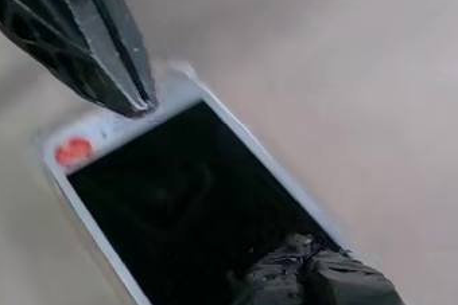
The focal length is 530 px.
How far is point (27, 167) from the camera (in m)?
0.168
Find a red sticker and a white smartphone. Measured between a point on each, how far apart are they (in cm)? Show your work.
Red sticker: at (78, 149), depth ≈ 16.9 cm
White smartphone: at (179, 200), depth ≈ 16.0 cm
Difference across the image ≈ 3.7 cm
Depth difference = 16.9 - 16.0 = 0.9 cm
Distance = sqrt(difference across the image^2 + depth difference^2) = sqrt(3.7^2 + 0.9^2) = 3.8 cm
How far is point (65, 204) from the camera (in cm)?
16.2
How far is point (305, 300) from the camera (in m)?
0.078
